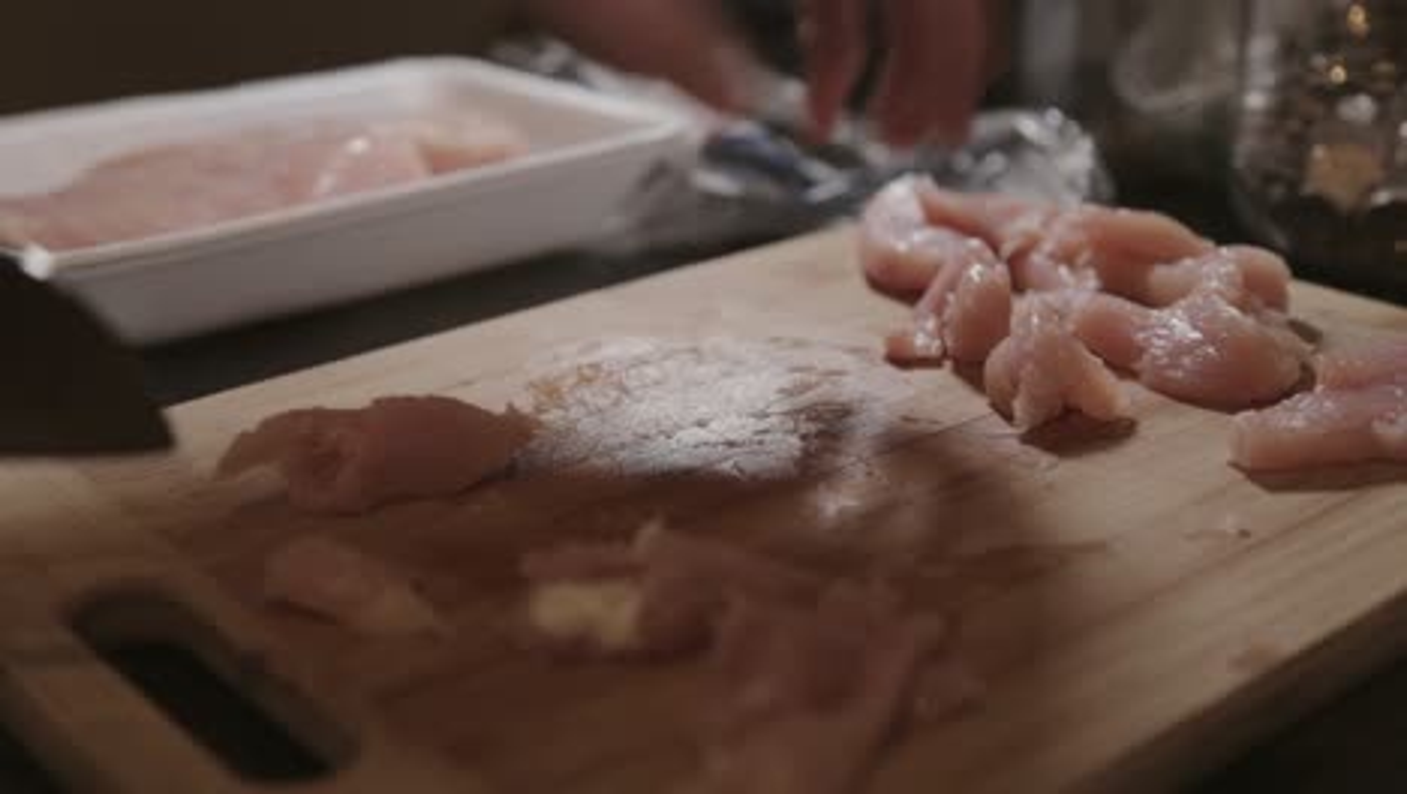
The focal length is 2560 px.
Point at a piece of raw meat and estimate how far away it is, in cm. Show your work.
Pixel: (380, 452)
Edges: (217, 467), (527, 440)
Size in pixels = √((527 - 217)² + (467 - 440)²) = 311 px
Physical size ≈ 7.4 cm
Distance from the camera = focal length × physical size / size in pixels = 2560 × 7.4 / 311 = 60.9 cm
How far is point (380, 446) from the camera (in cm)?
59.9
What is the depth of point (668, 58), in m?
0.860
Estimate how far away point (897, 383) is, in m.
0.669
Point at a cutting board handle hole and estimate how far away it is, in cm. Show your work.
Pixel: (211, 687)
Edges: (85, 600), (335, 771)
Size in pixels = √((335 - 85)² + (771 - 600)²) = 303 px
Physical size ≈ 6.6 cm
Distance from the camera = focal length × physical size / size in pixels = 2560 × 6.6 / 303 = 55.8 cm
